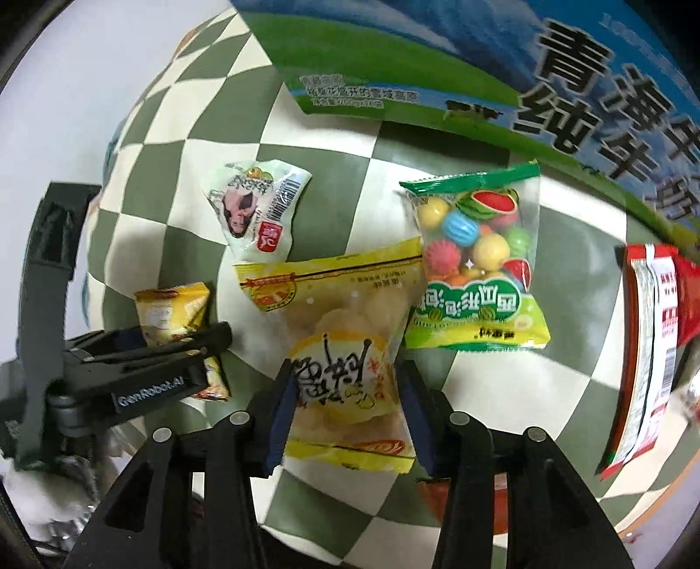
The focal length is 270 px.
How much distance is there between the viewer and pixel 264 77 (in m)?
0.155

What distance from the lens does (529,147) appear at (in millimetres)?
97

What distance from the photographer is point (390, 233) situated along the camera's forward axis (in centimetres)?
14.1

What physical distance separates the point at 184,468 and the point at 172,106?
1.004 feet

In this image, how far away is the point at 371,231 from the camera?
14.4 cm

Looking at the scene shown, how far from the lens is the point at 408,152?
0.135m

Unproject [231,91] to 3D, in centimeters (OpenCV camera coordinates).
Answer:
(-9.8, -17.4, 16.3)

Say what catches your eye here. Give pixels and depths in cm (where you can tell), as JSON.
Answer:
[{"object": "pale pouch", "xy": [253, 215], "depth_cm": 15.4}, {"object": "box", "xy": [481, 65]}, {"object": "red packet", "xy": [647, 342]}, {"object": "candy bag", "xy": [476, 267]}, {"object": "puff bag", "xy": [341, 350]}]

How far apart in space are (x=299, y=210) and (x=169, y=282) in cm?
12.5

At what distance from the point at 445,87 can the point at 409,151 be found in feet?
0.172

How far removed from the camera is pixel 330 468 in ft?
0.537

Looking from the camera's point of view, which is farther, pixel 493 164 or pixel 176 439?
pixel 493 164

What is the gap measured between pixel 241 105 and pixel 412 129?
0.448 ft

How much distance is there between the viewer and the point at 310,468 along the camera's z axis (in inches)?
6.62

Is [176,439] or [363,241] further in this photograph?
[363,241]

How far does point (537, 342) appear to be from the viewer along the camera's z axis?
0.112 m

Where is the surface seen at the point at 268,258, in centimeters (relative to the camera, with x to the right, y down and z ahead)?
(-4.8, -2.3, 15.7)

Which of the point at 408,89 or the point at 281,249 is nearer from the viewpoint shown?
the point at 408,89
